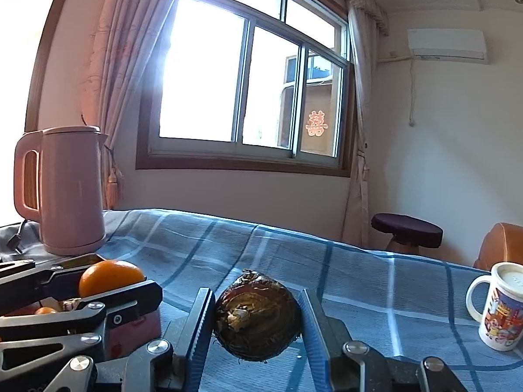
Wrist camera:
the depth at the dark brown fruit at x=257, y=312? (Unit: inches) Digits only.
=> 4.0
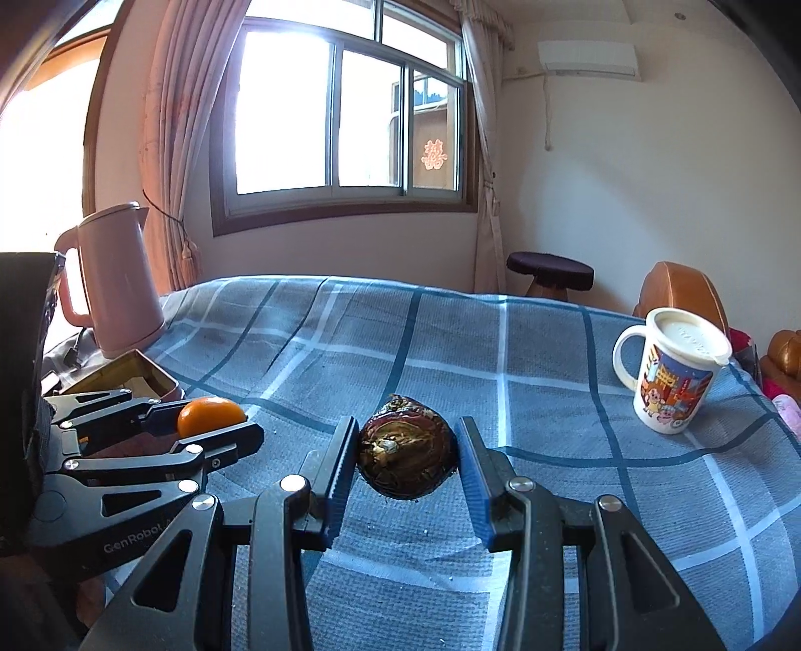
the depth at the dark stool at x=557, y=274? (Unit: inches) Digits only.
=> 65.8
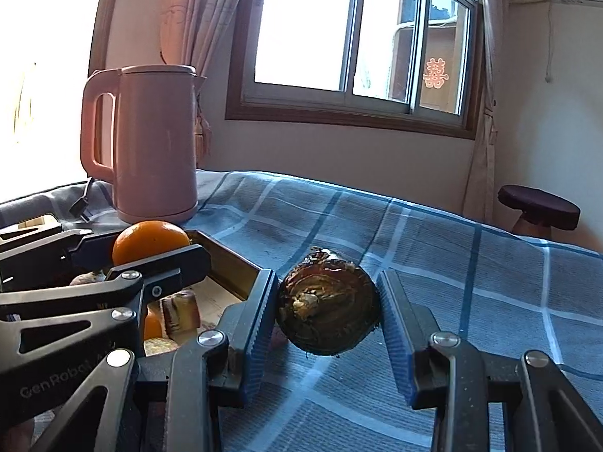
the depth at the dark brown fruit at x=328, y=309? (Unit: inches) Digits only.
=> 4.0
